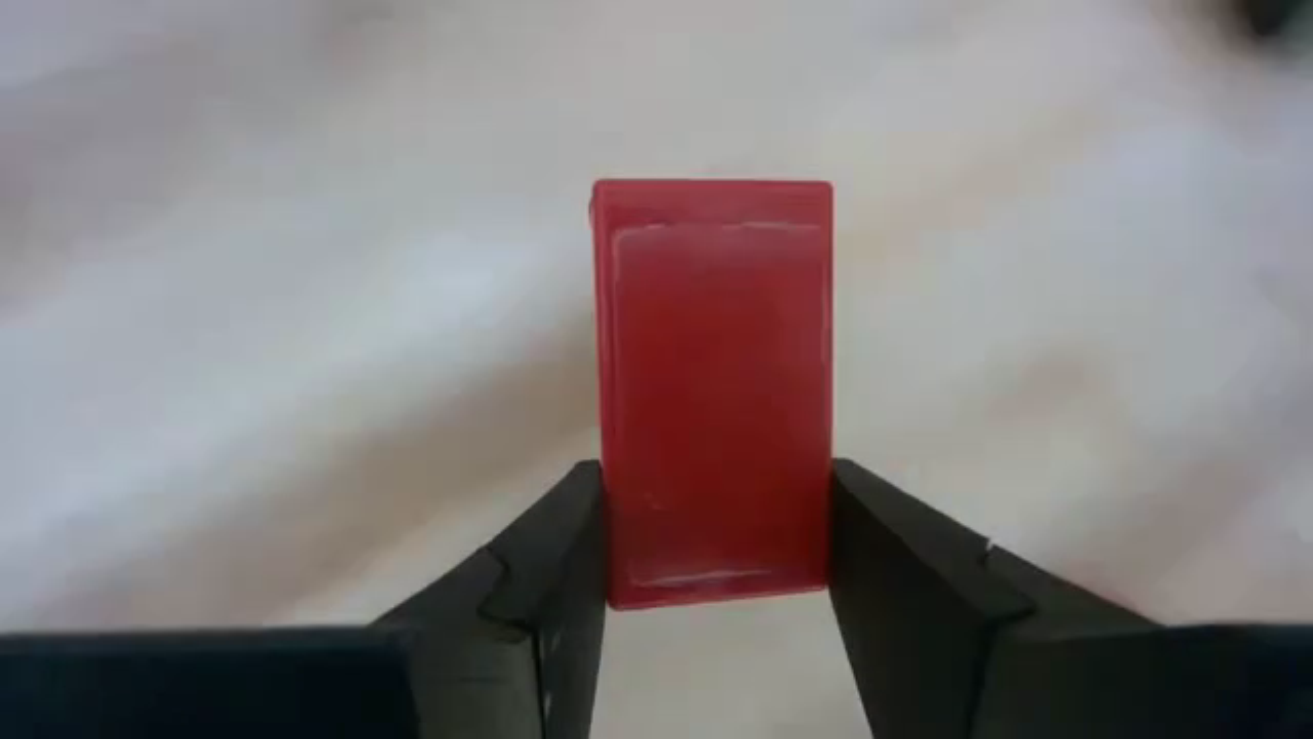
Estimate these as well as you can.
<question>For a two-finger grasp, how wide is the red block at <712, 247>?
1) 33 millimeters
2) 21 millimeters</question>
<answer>1)</answer>
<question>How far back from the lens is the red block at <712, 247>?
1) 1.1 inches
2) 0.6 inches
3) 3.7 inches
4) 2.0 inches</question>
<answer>3)</answer>
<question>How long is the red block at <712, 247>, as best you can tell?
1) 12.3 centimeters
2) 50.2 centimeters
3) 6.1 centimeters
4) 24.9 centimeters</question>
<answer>3)</answer>
